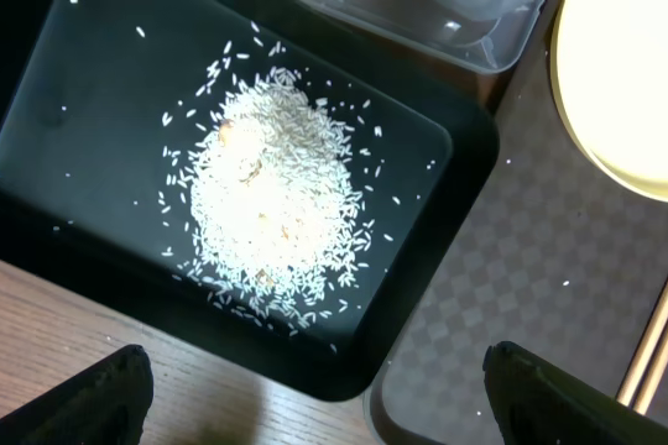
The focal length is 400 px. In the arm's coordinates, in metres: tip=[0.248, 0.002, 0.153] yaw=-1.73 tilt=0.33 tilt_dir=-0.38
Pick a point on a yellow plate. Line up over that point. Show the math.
Yellow plate: pixel (630, 78)
Spot straight below the gripper: (294, 243)
Gap right in the picture ≈ 0.209 m
Gap up in the picture ≈ 0.106 m
Picture right, in the arm's axes = (cos(yaw), sin(yaw)) = (cos(-1.73), sin(-1.73)) = (-0.159, -0.987)
Picture up, in the arm's axes = (-sin(yaw), cos(yaw)) = (0.987, -0.159)
Move = gap right × picture right + gap up × picture up = 0.209 × (-0.159, -0.987) + 0.106 × (0.987, -0.159) = (0.071, -0.223) m
Goal = tip + move = (0.248, 0.002) + (0.071, -0.223) = (0.319, -0.221) m
Length of the move = √(0.071² + (-0.223)²) = 0.234 m
Lined up before the move (within 0.02 m)? 0.234 ≥ 0.02, so no
